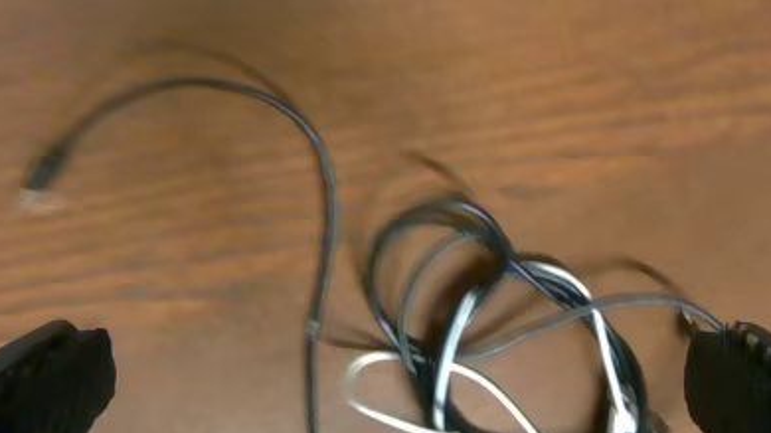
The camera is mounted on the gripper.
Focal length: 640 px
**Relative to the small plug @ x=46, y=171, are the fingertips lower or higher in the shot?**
lower

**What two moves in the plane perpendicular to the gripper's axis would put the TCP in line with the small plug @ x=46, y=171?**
18.5 cm left, then 9.1 cm down

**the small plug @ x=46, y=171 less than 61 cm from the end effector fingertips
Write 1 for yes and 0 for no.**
1

